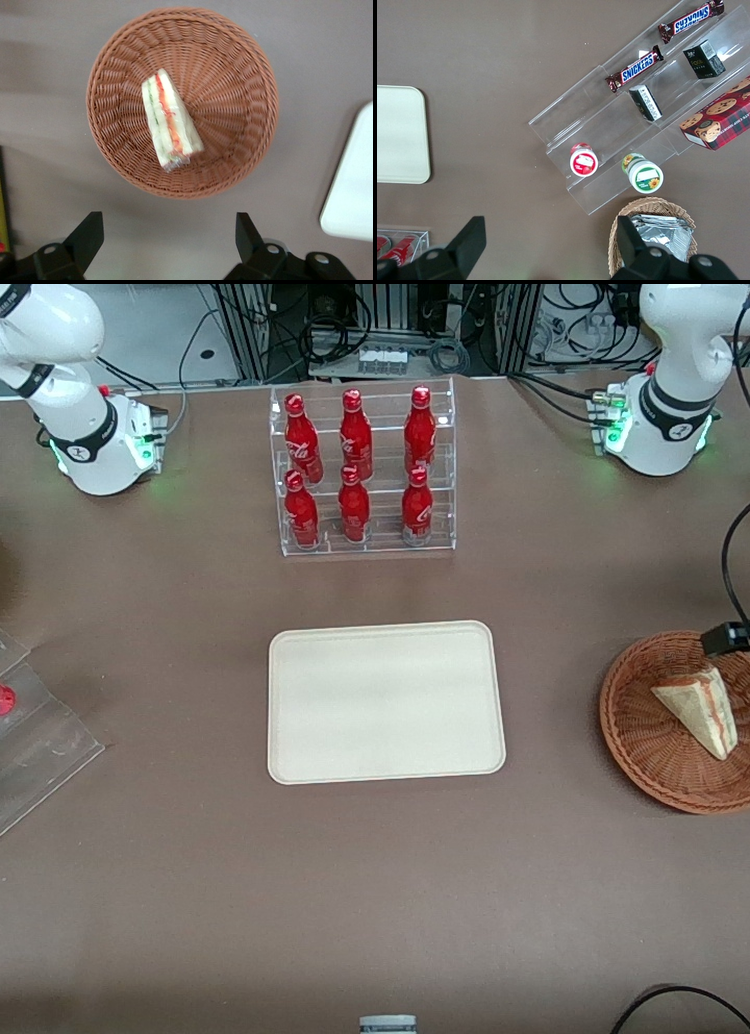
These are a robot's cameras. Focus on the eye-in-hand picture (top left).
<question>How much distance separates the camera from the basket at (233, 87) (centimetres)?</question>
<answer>Its depth is about 36.4 centimetres.</answer>
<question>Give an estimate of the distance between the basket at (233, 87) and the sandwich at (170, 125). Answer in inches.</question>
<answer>5.2 inches or so.</answer>
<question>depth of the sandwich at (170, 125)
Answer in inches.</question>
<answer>That's 11.9 inches.</answer>
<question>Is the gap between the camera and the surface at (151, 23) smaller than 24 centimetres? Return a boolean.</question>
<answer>False</answer>
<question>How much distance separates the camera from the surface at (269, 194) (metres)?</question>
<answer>Maybe 0.437 metres.</answer>
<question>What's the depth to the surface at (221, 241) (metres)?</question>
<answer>Estimated at 0.479 metres.</answer>
